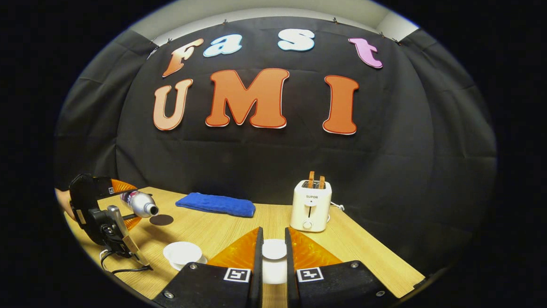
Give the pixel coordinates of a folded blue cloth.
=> (216, 204)
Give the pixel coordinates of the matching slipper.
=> not in the image
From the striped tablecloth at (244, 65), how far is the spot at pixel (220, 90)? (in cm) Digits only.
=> striped tablecloth not found
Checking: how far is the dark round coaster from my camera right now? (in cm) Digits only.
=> 38.8
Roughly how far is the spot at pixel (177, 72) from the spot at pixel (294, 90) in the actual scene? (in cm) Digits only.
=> 71.4
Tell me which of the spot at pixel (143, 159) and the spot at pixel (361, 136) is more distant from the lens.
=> spot at pixel (143, 159)
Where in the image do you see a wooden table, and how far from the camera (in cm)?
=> (369, 257), 21.8 centimetres
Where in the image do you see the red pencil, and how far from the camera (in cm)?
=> not visible
